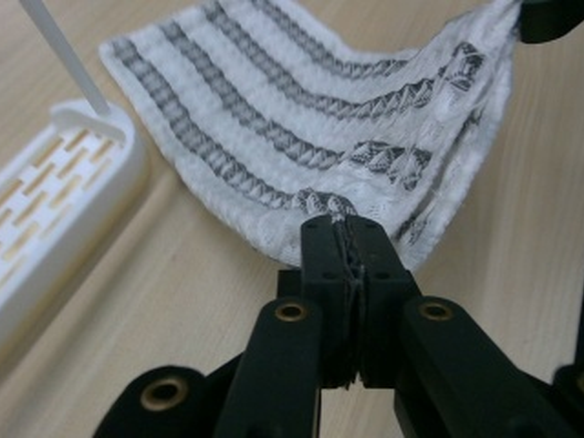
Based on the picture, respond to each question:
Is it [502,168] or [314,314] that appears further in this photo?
[502,168]

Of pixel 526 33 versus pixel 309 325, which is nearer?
pixel 309 325

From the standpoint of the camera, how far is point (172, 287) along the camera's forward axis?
190 mm

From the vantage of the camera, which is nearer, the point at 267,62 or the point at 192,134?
the point at 192,134

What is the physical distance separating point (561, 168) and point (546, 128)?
1.15 inches

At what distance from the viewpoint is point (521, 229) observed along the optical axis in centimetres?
19.8

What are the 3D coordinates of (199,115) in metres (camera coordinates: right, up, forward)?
(-0.056, 0.063, 0.242)

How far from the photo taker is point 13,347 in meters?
0.179

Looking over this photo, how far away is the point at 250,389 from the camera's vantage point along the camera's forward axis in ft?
0.175

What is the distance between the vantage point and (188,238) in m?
0.203

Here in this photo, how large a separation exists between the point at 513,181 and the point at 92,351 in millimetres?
227

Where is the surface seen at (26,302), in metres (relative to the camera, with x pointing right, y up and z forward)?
(-0.116, -0.036, 0.175)

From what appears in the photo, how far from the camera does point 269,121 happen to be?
238mm

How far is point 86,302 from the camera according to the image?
0.189 m

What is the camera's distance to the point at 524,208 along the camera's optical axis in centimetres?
20.3

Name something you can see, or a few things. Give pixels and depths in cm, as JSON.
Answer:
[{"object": "white rack", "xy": [10, 227], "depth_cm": 19.7}, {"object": "cloth", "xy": [312, 110], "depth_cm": 24.1}]

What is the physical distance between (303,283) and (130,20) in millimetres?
290

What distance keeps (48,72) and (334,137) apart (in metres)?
0.197
